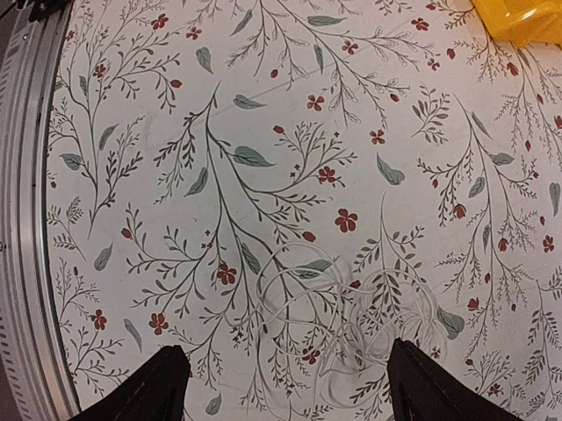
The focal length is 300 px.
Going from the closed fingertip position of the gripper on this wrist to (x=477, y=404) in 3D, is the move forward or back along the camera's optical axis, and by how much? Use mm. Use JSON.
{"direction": "back", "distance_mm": 44}

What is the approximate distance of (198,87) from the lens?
22.9cm

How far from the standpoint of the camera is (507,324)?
0.643 feet

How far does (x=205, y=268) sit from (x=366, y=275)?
12.0 centimetres

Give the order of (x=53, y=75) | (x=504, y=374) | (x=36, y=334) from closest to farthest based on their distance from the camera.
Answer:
1. (x=504, y=374)
2. (x=36, y=334)
3. (x=53, y=75)

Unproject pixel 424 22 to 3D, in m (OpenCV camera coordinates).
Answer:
(0.134, -0.175, 0.222)

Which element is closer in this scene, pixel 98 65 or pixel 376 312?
pixel 376 312

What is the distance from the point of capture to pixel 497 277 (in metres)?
0.200

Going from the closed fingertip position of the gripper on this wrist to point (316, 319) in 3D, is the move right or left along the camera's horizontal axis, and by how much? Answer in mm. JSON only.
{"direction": "right", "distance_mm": 24}

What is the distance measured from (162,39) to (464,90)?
0.280 meters

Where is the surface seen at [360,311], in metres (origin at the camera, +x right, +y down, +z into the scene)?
(0.058, 0.076, 0.207)

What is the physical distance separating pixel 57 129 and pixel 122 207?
0.124 metres

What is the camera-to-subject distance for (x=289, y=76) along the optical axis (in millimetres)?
224

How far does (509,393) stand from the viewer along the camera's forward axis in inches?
7.44

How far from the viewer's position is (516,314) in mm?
196

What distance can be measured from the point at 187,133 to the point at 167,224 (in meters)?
0.074

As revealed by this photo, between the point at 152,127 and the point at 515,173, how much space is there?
315 mm

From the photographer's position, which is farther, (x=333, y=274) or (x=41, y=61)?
(x=41, y=61)

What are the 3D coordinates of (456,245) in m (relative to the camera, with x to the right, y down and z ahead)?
(0.136, 0.029, 0.206)

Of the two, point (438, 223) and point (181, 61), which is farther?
point (181, 61)

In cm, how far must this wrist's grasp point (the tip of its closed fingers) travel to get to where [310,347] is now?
12.7

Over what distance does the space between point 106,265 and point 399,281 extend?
0.237 meters

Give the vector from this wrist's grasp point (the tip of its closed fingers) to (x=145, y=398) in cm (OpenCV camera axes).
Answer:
(-3.8, -0.1, -3.0)

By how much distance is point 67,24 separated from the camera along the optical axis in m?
0.250

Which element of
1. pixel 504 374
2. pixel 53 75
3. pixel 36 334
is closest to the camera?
pixel 504 374

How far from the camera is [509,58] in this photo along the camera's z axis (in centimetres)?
21.4

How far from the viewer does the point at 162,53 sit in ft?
0.769
